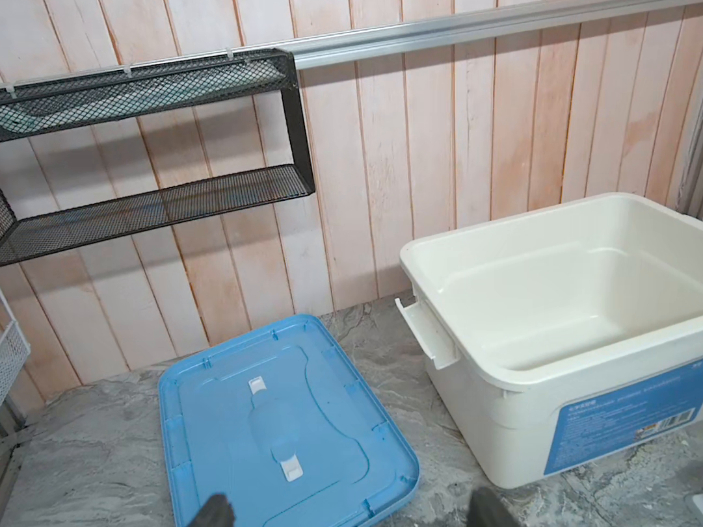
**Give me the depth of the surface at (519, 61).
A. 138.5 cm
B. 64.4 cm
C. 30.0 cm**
B.

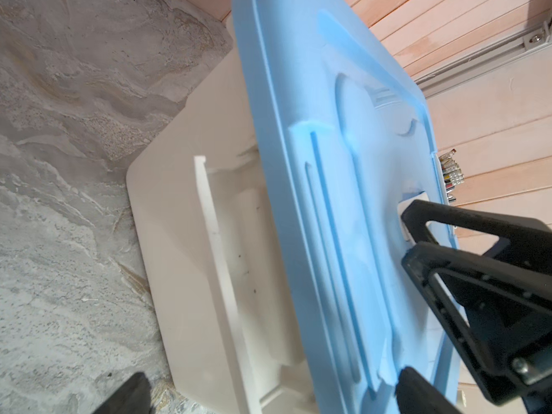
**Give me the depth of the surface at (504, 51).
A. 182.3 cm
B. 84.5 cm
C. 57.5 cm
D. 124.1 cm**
C.

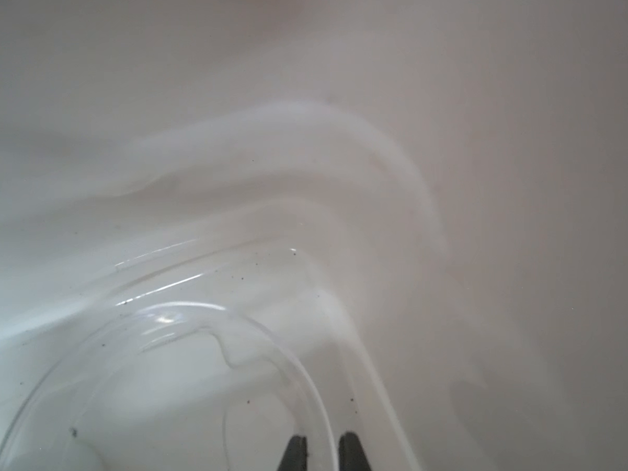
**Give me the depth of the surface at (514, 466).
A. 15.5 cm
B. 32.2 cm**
A.

